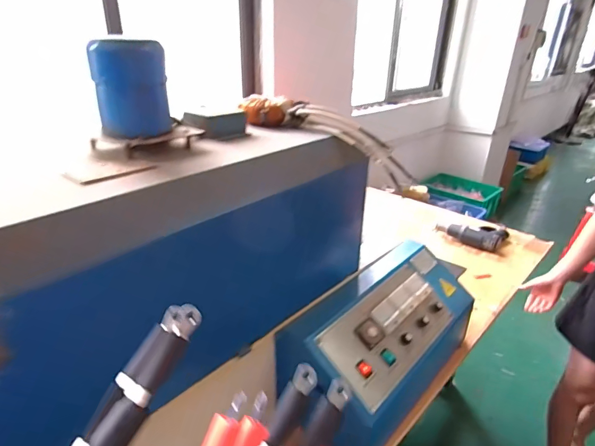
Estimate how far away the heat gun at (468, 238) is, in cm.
166.5
